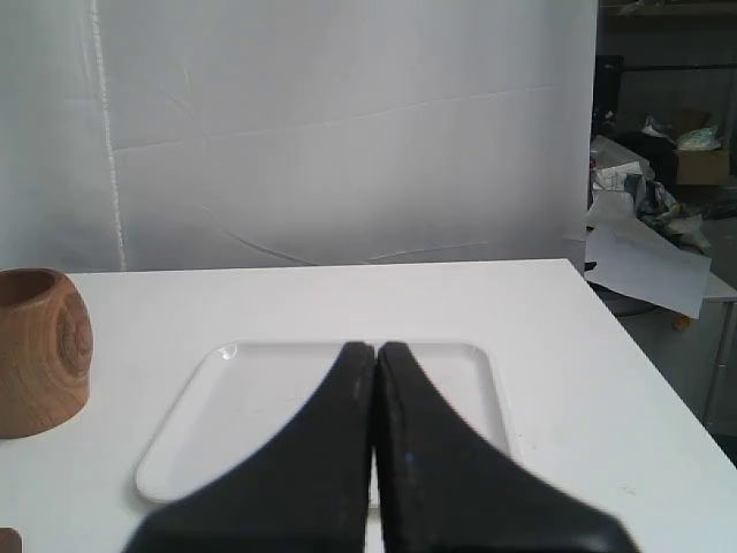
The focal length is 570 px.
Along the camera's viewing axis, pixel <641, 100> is 3.561 metres out.
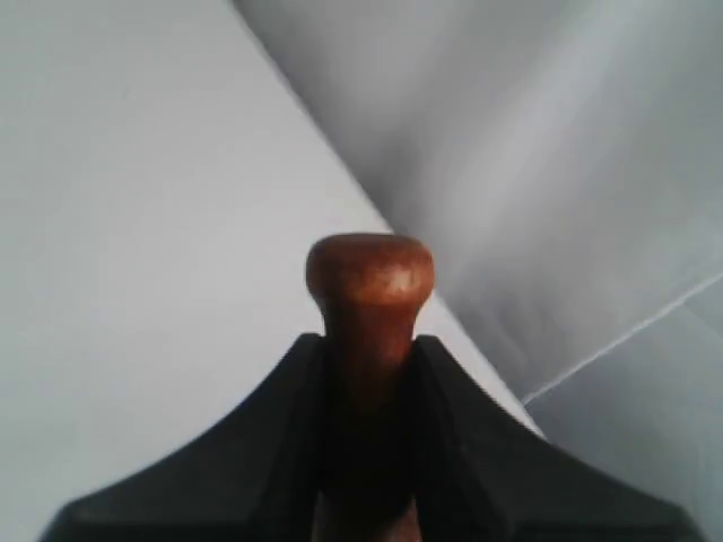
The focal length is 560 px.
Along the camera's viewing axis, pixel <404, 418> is 0.081 metres out.
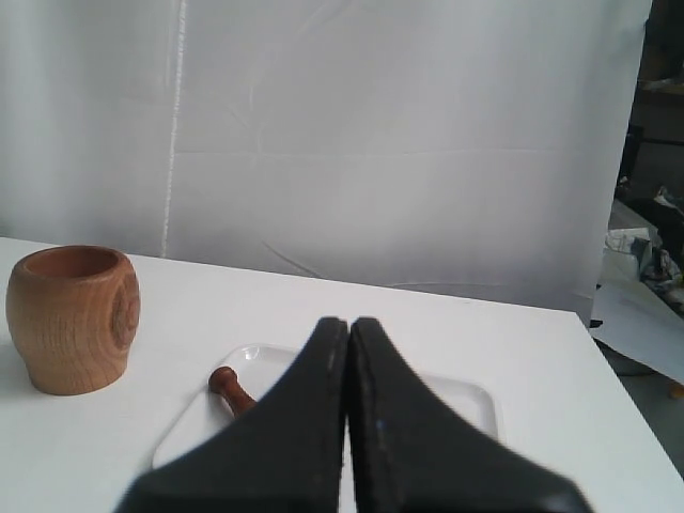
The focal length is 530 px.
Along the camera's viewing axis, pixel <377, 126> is 0.771 metres out.
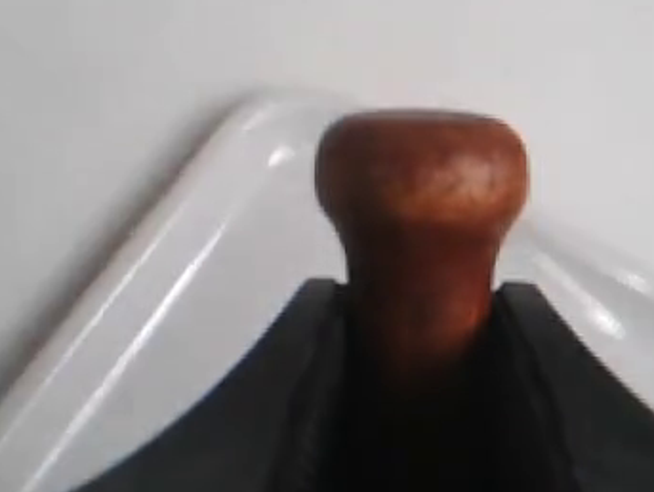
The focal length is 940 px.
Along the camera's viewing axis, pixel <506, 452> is 0.077 metres out.
